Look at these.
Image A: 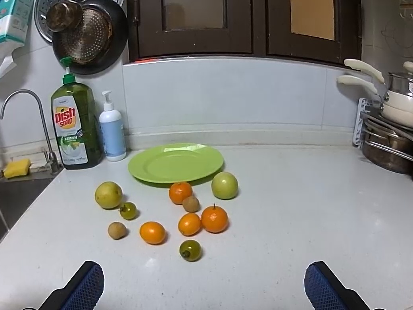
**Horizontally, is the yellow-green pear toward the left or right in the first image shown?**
Left

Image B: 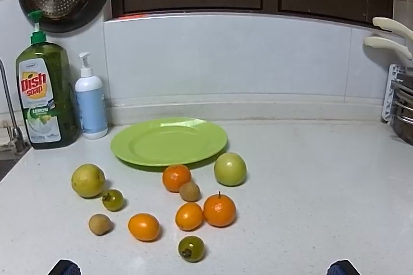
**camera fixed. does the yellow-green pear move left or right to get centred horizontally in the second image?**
Right

